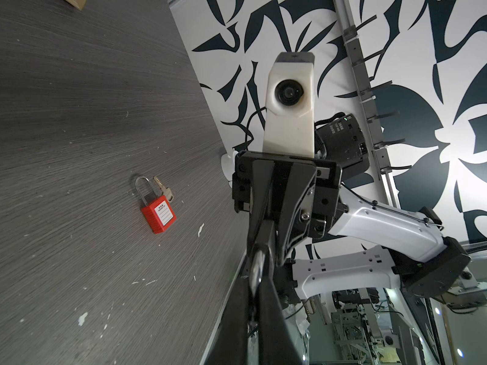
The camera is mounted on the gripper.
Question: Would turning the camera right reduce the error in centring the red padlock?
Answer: no

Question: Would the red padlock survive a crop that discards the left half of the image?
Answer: no

